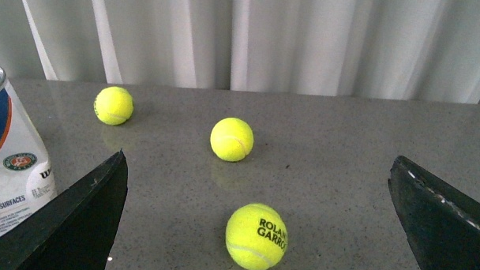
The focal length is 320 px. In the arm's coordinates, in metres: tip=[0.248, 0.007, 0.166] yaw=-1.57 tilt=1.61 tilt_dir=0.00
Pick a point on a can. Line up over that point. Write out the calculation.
Can: pixel (5, 143)
Spot straight below the gripper: below the image
Error right in the image ≈ -0.199 m
Error up in the image ≈ 0.136 m
Image right, in the arm's axes = (cos(yaw), sin(yaw)) = (cos(-1.57), sin(-1.57)) = (0.001, -1.000)
Image up, in the arm's axes = (-sin(yaw), cos(yaw)) = (1.000, 0.001)
Move = error right · image right + error up · image up = -0.199 · (0.001, -1.000) + 0.136 · (1.000, 0.001) = (0.136, 0.199) m
Goal = tip + move = (0.248, 0.007) + (0.136, 0.199) = (0.384, 0.206) m
Distance to move = √(0.136² + 0.199²) = 0.241 m
Lined up already (within 0.02 m)? 0.241 ≥ 0.02, so no
